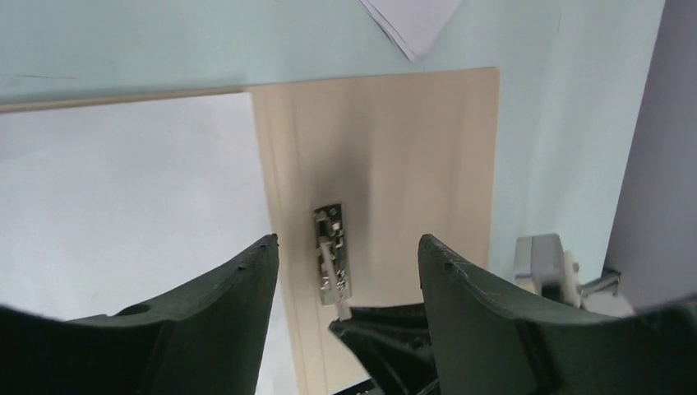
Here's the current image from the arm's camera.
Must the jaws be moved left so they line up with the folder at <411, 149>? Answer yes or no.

No.

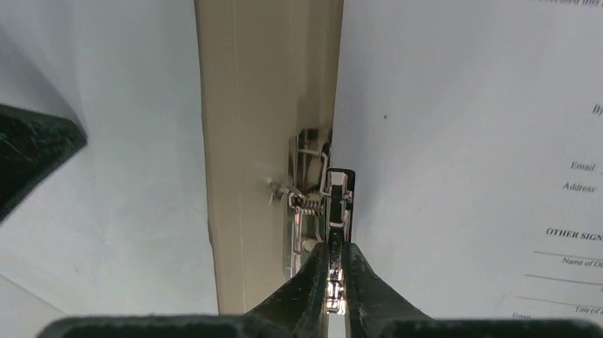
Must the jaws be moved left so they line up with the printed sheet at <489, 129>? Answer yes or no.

No.

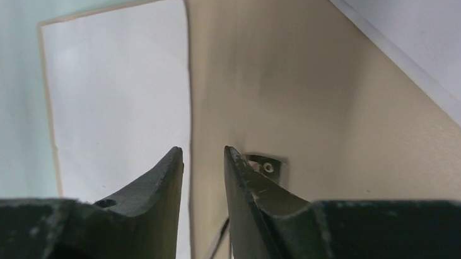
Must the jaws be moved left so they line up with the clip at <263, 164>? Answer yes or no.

No.

